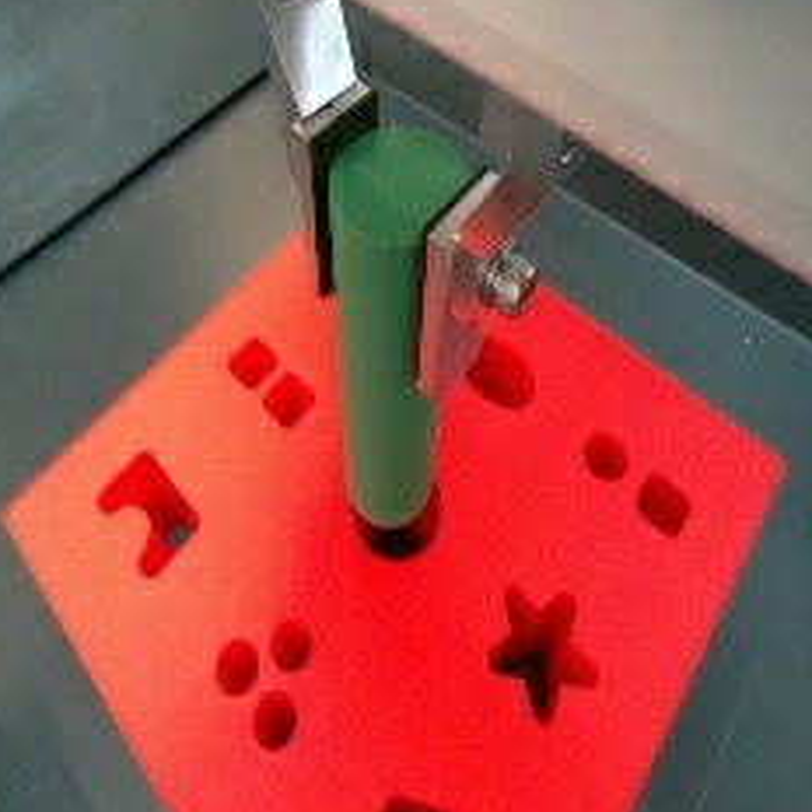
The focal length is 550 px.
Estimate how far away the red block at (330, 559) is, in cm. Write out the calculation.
Real size: about 24.4 cm
Endpoints: (74, 444), (674, 714)
Apparent size = sqrt((674 - 74)^2 + (714 - 444)^2) = 658 px
Depth = focal length * real size / apparent size = 550 * 24.4 / 658 = 20.4 cm
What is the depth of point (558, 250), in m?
0.346
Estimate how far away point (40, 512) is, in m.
0.223
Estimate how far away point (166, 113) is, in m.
0.404
